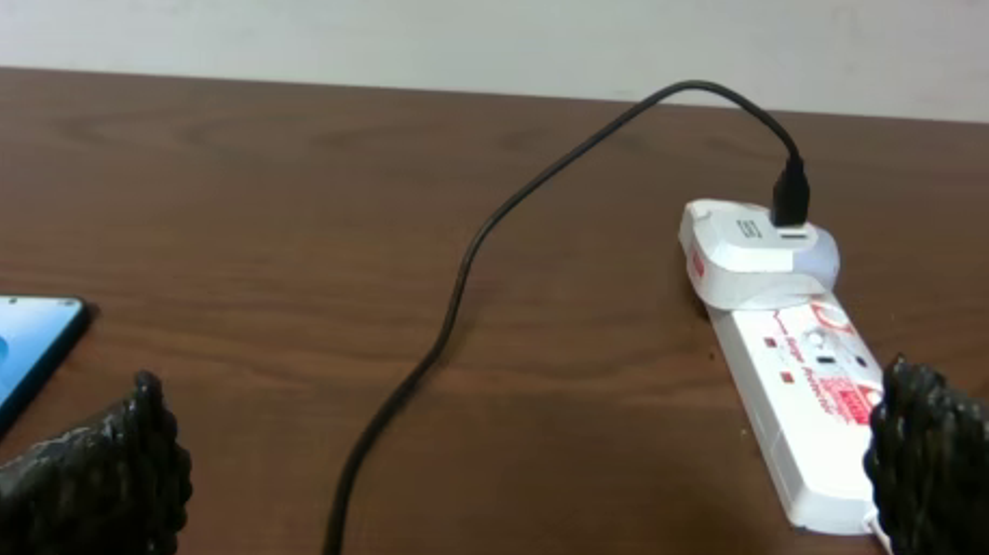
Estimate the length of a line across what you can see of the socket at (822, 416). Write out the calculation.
Actual size ≈ 10.5 cm
Endpoints: (781, 310), (867, 531)
Size in pixels = √((867 - 781)² + (531 - 310)²) = 237 px
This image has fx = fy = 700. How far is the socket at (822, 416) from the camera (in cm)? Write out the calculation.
Distance = focal length × actual size / size in pixels = 700 × 10.5 / 237 = 31.0 cm
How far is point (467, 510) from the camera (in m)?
0.273
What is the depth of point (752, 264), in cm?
33.2
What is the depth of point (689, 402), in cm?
32.8
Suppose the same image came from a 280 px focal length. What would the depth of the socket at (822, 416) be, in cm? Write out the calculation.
Distance = focal length × actual size / size in pixels = 280 × 10.5 / 237 = 12.4 cm
